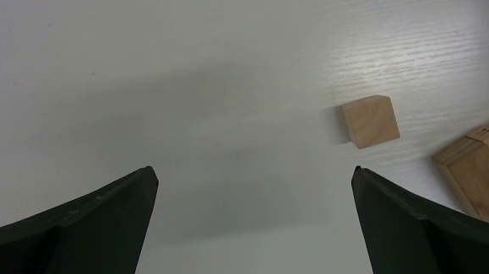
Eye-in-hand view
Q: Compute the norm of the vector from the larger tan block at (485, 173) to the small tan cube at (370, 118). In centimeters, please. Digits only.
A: 8.8
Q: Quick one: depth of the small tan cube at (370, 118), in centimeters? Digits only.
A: 22.4
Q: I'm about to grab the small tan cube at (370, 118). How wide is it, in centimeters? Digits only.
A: 3.2
